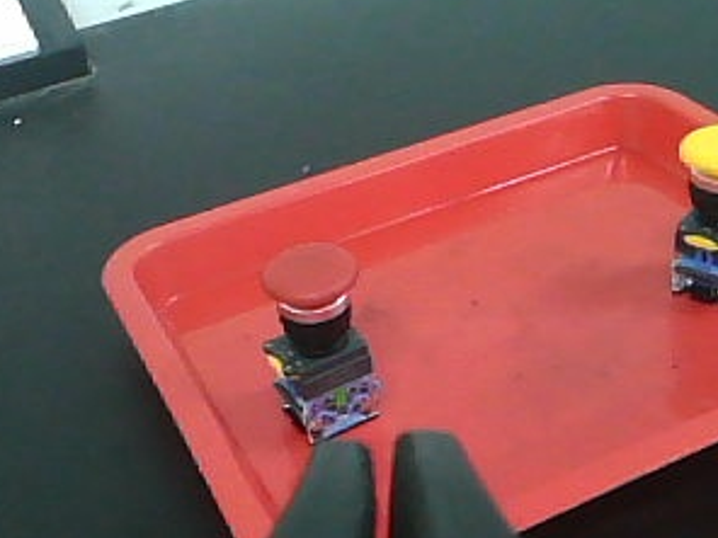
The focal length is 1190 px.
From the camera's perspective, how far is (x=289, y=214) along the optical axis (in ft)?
1.994

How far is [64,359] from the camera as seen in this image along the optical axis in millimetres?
569

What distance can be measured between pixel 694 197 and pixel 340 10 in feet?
1.426

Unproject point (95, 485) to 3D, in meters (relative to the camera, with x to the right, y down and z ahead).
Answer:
(-0.106, 0.088, 0.496)

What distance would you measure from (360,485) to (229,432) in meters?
0.408

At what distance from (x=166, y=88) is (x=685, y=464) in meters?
0.469

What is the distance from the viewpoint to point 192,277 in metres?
0.594

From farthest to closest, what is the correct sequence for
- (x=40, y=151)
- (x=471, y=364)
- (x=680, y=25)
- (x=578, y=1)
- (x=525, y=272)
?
(x=578, y=1) > (x=680, y=25) > (x=40, y=151) > (x=525, y=272) > (x=471, y=364)

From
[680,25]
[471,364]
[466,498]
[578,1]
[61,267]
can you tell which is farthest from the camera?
[578,1]

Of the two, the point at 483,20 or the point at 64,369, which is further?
the point at 483,20

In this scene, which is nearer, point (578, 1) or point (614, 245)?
point (614, 245)

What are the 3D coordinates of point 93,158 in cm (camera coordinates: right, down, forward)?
(-16.2, -6.8, 73.9)

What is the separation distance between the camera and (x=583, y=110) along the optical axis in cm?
66.0

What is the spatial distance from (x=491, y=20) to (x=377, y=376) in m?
0.421

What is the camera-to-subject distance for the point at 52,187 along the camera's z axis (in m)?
0.715

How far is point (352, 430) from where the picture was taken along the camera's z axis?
50.3 cm

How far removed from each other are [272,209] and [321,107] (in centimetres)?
17.8

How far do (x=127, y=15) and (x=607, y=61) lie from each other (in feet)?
1.241

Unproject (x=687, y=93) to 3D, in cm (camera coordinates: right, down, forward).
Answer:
(20.1, -10.7, 72.7)

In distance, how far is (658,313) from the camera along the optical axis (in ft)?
1.791

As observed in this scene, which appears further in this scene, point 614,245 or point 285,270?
point 614,245

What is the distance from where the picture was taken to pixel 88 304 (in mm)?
607

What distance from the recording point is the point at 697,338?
1.732 feet
